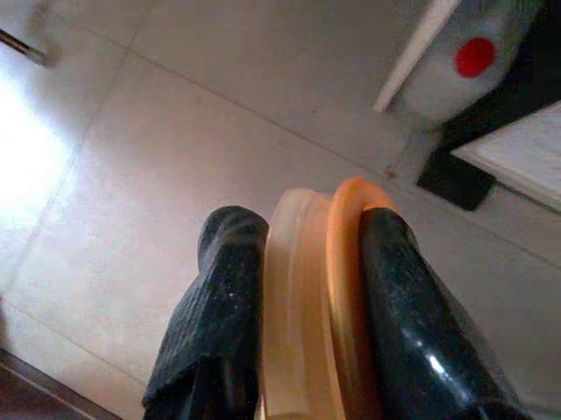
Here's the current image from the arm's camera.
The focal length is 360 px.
**Question:** Give me the depth of the spot at (310, 380). Use inches.
**Answer:** Roughly 2.6 in.

**Question:** What is the Euclidean distance between the pale tiled floor seen at (175, 149) and the spot at (333, 307) (inches)?
**Answer:** Roughly 26.2 in.

**Question:** Relative to the spot at (547, 151), how far back does the pale tiled floor seen at (175, 149) sit (inches)?
**Answer:** Roughly 5.4 in.

